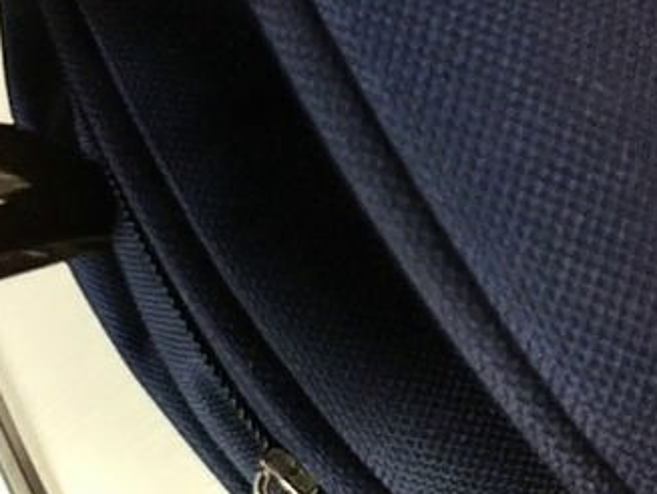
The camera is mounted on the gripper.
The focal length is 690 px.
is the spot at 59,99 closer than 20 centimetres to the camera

yes

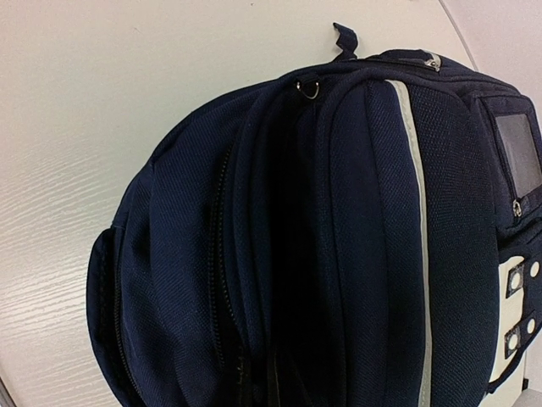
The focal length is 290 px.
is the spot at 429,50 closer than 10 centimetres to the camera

no

